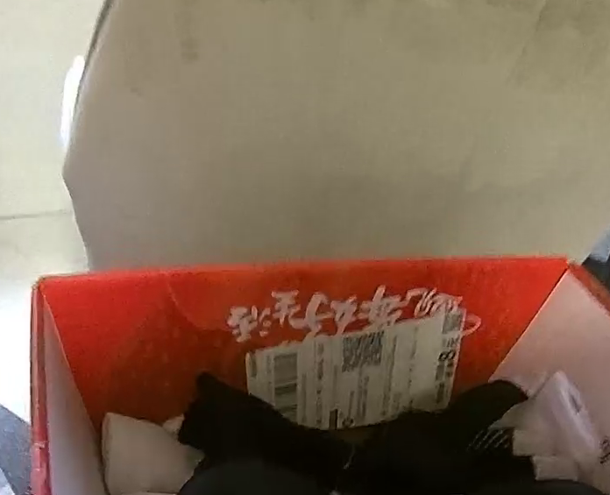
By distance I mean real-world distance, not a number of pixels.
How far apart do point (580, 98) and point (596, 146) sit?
2.17 inches

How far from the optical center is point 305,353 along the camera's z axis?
34.7cm

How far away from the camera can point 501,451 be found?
316 millimetres

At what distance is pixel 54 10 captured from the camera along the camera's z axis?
4.436 ft

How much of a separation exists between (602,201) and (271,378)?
0.30m

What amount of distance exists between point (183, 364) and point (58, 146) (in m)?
1.35

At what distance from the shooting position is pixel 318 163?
381 mm

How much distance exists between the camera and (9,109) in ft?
4.70

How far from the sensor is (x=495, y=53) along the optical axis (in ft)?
1.10

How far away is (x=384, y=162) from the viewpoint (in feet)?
1.26

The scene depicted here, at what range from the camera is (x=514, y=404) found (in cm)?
32.6

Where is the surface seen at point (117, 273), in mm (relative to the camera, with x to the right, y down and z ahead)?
(-85, 11, 292)

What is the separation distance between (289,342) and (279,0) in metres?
0.17

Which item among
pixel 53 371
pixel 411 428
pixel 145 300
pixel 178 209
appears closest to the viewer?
pixel 53 371

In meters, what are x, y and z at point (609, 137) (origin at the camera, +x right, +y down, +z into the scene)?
(0.205, -0.079, 0.407)

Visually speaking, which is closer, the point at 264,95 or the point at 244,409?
the point at 244,409

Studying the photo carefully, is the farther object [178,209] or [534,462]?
[178,209]

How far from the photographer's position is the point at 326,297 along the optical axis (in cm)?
33.4

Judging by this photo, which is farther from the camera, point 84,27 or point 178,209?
point 84,27

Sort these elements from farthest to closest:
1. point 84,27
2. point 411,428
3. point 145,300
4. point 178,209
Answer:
point 84,27 > point 178,209 > point 411,428 > point 145,300

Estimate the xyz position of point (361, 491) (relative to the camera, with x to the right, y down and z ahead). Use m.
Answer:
(0.029, 0.118, 0.304)

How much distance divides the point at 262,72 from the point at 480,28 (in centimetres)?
11.6

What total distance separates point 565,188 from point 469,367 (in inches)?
5.89
